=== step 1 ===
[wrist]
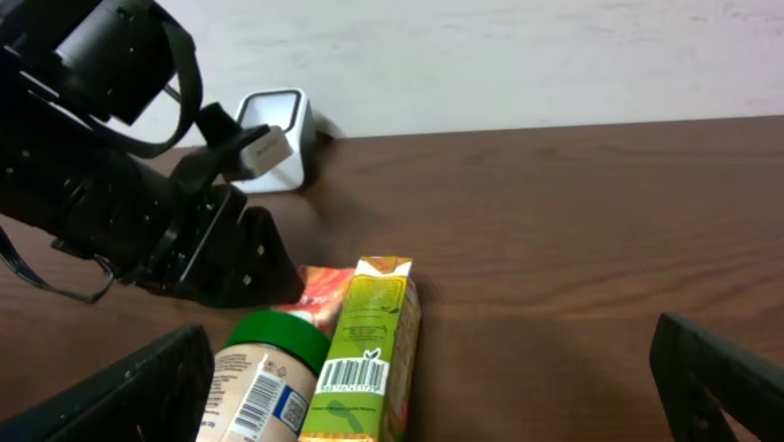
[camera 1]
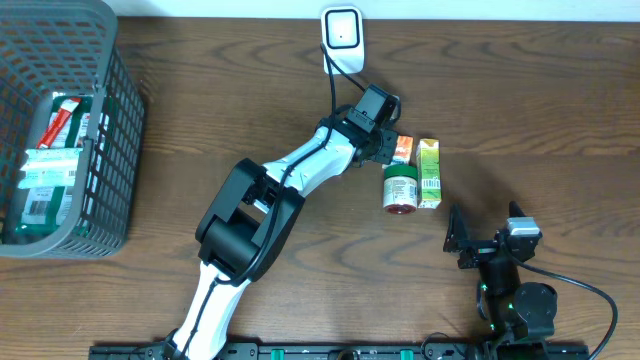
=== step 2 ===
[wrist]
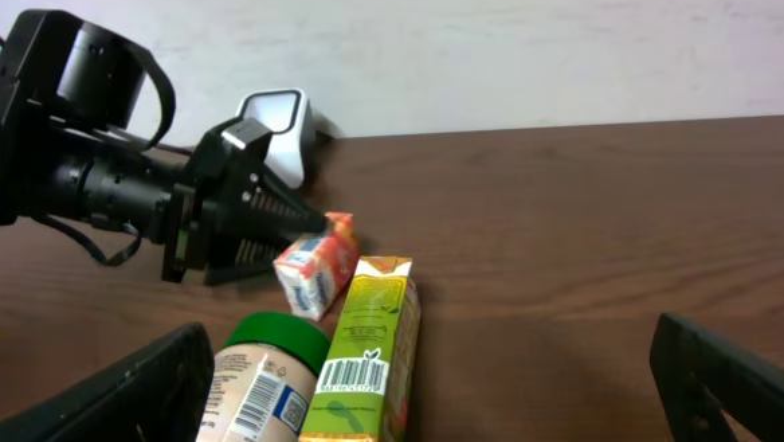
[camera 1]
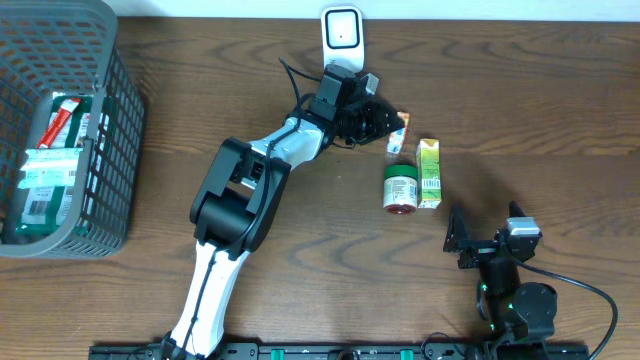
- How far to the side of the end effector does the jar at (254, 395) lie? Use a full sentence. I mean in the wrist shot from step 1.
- Centering the tool tip on the jar at (254, 395) calls for a sideways translation of 8.1 cm left.
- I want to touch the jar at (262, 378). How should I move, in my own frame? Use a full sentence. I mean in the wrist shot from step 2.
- Relative to the jaws and in their own frame, the jar at (262, 378) is 8.0 cm left, 9.8 cm down and 8.5 cm forward.
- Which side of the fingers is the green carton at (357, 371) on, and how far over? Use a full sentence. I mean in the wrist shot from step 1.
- The lateral offset of the green carton at (357, 371) from the gripper fingertips is 3.4 cm left.
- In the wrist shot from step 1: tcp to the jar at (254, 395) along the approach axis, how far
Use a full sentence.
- The axial distance from the jaws to the jar at (254, 395) is 7.6 cm.
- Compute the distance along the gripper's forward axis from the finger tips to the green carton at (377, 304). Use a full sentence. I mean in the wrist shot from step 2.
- Ignoring sideways offset, the green carton at (377, 304) is ahead of the fingertips along the tool axis by 13.8 cm.
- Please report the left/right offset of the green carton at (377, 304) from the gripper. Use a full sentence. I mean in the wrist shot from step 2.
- The left/right displacement of the green carton at (377, 304) relative to the tool tip is 2.8 cm left.
